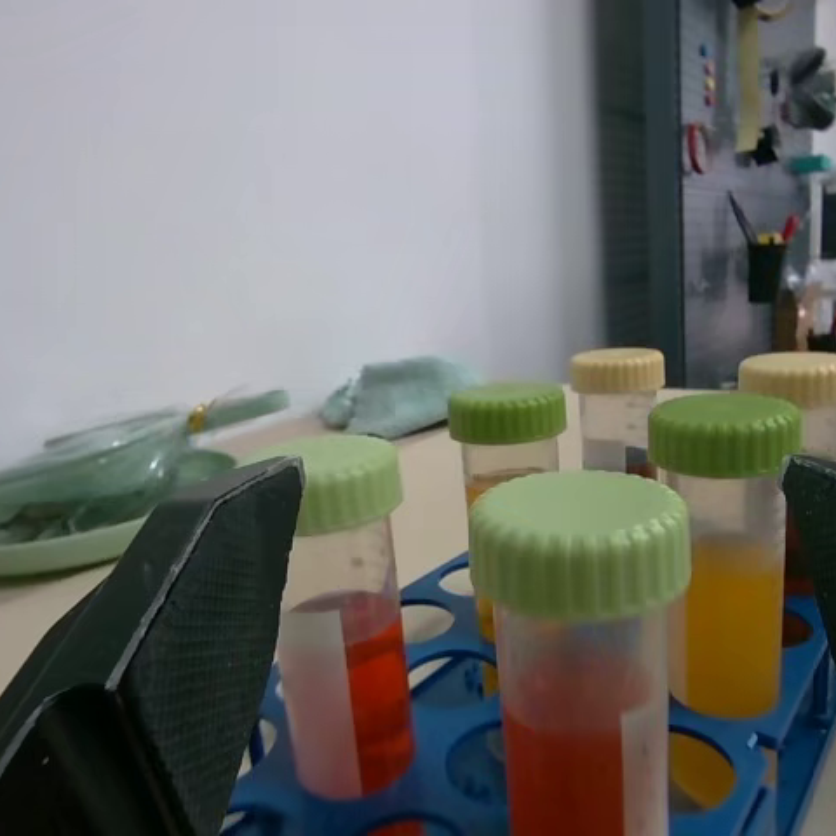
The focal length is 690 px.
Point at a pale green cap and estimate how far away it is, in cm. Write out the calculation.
Position in the image: (577, 544)
Opposite edges: (471, 546), (688, 546)
Span in pixels = 688 - 471 = 217 px
Real span ~ 3.3 cm
Depth = focal length * real span / span in pixels = 690 * 3.3 / 217 = 10.5 cm
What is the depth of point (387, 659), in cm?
14.2
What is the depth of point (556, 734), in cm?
10.7
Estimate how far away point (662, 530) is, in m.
0.100
